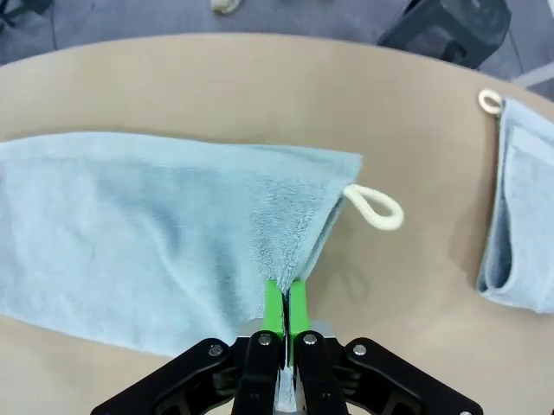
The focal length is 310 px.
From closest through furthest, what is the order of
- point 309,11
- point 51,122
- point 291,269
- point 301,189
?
point 291,269 → point 301,189 → point 51,122 → point 309,11

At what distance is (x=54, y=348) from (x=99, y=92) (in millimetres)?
250

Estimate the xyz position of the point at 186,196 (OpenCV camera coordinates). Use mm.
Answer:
(-66, -12, 218)

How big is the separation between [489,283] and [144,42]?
13.70 inches

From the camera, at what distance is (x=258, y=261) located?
0.695 feet

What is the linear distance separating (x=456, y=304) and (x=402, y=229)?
3.65 inches

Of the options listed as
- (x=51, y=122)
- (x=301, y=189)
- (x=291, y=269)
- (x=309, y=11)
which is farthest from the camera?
(x=309, y=11)

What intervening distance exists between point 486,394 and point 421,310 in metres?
0.17

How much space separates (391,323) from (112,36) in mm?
1408

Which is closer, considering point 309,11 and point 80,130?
point 80,130

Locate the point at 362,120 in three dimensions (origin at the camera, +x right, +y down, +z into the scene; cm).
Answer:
(6.3, -7.1, 22.6)

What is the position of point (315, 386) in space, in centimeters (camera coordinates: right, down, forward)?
(1.1, 5.1, 8.2)

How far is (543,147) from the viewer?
0.700 ft

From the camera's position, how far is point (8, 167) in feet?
0.71

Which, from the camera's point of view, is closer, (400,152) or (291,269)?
(291,269)

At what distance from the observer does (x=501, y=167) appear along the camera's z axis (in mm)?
218

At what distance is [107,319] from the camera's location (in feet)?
0.75

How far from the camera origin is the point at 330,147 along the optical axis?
0.745 ft

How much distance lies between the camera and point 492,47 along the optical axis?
2.291 ft

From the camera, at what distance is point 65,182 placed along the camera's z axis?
22.0 cm

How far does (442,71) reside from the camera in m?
0.22

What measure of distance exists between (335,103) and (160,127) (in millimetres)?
134
